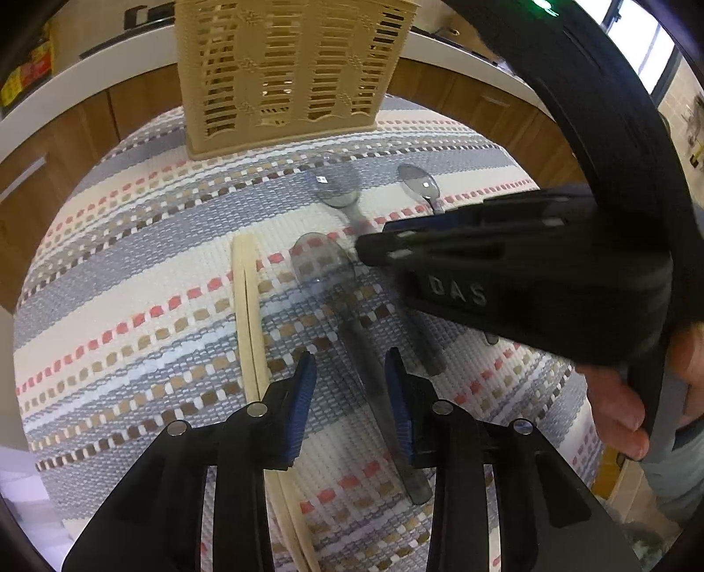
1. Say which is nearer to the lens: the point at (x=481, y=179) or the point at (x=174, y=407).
the point at (x=174, y=407)
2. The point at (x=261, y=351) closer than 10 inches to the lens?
yes
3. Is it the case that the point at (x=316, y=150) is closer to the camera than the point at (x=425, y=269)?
no
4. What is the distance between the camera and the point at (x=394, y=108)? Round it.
11 inches
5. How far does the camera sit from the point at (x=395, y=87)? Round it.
15 inches
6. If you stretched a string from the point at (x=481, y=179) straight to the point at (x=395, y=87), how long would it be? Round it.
11 inches
